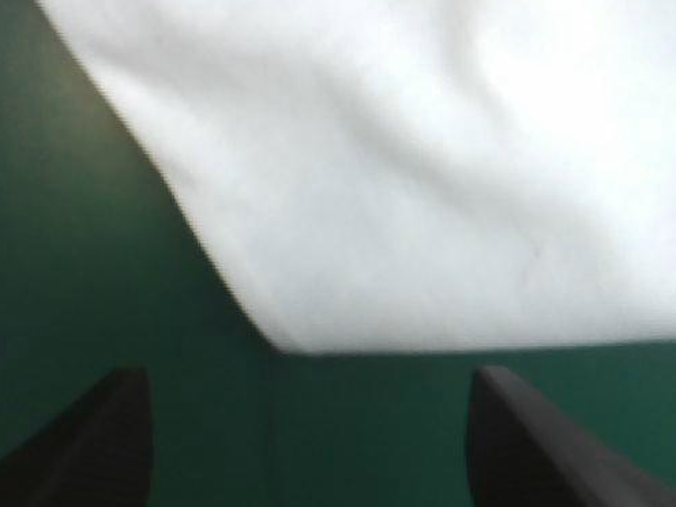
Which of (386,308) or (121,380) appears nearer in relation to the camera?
(121,380)

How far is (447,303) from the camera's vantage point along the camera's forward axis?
15.0 cm

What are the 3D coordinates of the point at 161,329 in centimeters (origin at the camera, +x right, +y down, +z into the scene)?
(-4.2, 1.8, 15.8)

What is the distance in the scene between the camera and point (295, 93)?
0.13 m

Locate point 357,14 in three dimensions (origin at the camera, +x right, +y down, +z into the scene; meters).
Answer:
(0.004, -0.045, 0.127)

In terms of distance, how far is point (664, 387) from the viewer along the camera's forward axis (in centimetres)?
15.3

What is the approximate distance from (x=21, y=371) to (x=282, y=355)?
0.07 m

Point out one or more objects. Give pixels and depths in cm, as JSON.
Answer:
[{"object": "T-shirt", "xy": [423, 149], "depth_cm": 13.6}]

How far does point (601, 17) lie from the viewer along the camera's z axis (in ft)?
0.41

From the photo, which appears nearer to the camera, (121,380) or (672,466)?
(121,380)

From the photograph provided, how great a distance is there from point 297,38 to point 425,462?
4.09 inches

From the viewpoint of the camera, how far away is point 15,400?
0.553 ft

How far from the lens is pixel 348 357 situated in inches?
6.22

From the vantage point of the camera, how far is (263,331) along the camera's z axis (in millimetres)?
155

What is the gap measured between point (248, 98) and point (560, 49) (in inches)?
2.37

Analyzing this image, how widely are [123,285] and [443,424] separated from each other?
82 mm

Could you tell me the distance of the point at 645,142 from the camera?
0.13m
